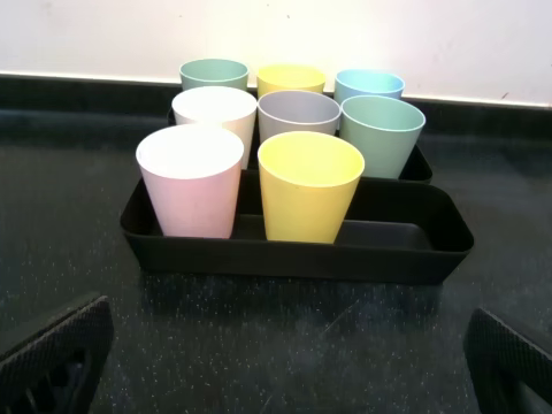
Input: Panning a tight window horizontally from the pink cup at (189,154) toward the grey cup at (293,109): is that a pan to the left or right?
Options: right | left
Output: right
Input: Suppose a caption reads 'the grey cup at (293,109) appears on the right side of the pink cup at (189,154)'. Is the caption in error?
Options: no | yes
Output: no
